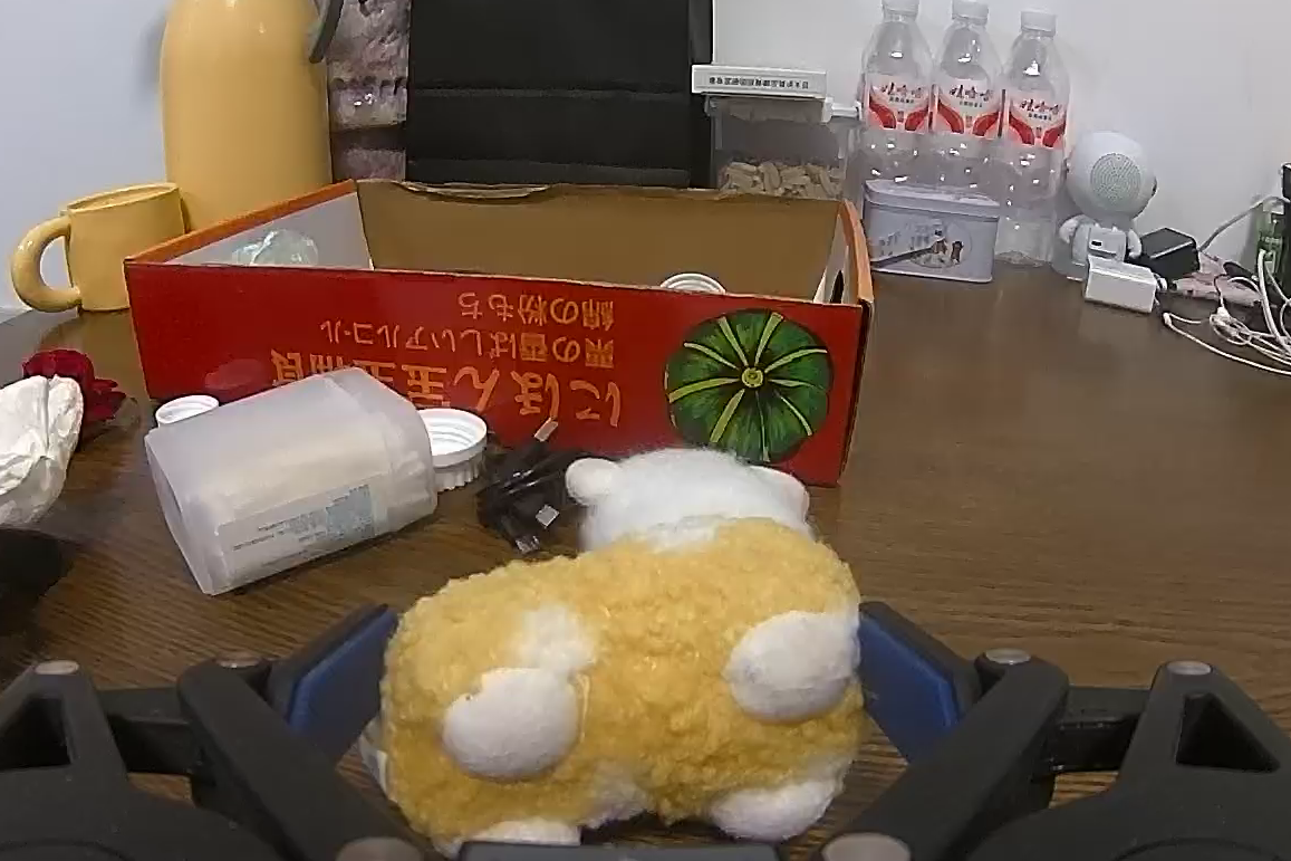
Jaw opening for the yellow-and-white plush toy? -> ~7.2 centimetres.
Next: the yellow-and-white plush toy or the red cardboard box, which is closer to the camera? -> The yellow-and-white plush toy.
